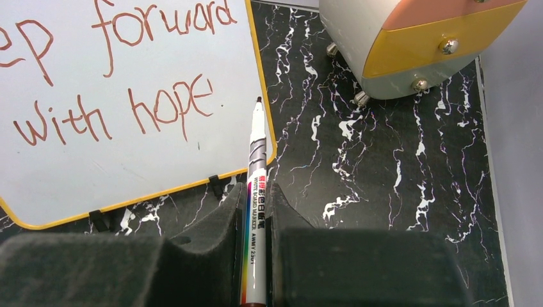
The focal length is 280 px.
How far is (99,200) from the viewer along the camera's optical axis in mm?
362

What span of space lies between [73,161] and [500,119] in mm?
666

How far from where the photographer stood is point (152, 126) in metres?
0.341

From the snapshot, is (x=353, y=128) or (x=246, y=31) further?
(x=353, y=128)

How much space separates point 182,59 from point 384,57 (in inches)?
10.18

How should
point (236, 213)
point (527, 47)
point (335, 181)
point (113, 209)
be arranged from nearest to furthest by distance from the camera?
point (236, 213) → point (113, 209) → point (335, 181) → point (527, 47)

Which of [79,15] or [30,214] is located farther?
[30,214]

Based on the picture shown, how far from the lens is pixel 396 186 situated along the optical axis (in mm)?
426

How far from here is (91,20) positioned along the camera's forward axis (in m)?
0.282

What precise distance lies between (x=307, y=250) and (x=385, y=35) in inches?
14.23

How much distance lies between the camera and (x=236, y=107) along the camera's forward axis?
357mm

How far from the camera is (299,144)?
454mm

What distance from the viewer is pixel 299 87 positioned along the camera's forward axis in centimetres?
50.8

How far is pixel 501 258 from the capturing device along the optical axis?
15.01 inches

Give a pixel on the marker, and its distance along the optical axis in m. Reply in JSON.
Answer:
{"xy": [257, 147], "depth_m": 0.158}

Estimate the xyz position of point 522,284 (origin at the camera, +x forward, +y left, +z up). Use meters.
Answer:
(0.362, -0.330, -0.169)

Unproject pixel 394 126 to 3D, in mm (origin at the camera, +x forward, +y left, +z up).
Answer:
(475, -211, 52)

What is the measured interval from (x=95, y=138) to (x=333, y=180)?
1.071ft
